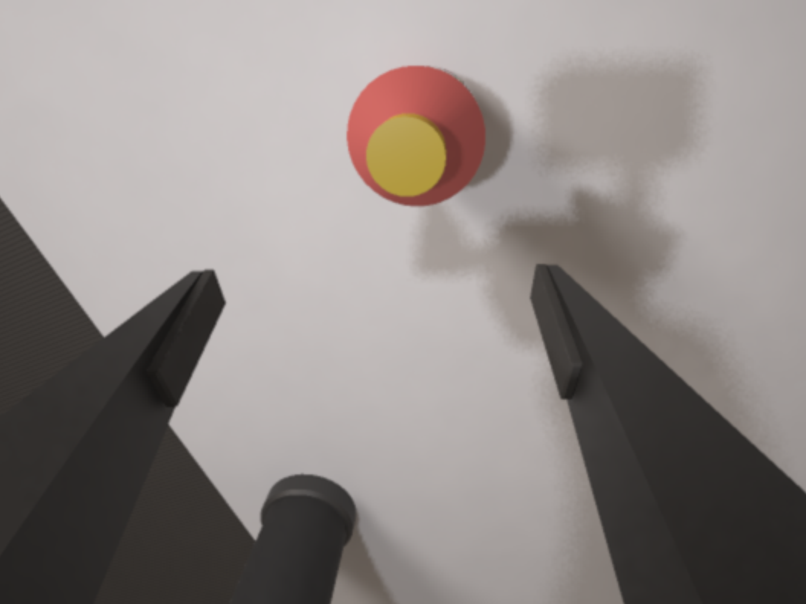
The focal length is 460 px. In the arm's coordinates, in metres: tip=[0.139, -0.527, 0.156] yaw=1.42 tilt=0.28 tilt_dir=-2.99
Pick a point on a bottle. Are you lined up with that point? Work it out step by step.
Bottle: at (412, 139)
Going straight down, the gripper lands at: (411, 187)
Gap right in the image ≈ 0.003 m
Gap up in the image ≈ 0.024 m
Image right, in the arm's axes = (cos(yaw), sin(yaw)) = (cos(1.42), sin(1.42)) = (0.150, 0.989)
Image up, in the arm's axes = (-sin(yaw), cos(yaw)) = (-0.989, 0.150)
Move = gap right × image right + gap up × image up = 0.003 × (0.150, 0.989) + 0.024 × (-0.989, 0.150) = (-0.023, 0.007) m
Goal = tip + move = (0.139, -0.527) + (-0.023, 0.007) = (0.116, -0.520) m
Length of the move = √((-0.023)² + 0.007²) = 0.024 m
Lined up (within 0.02 m)? 0.024 ≥ 0.02, so no
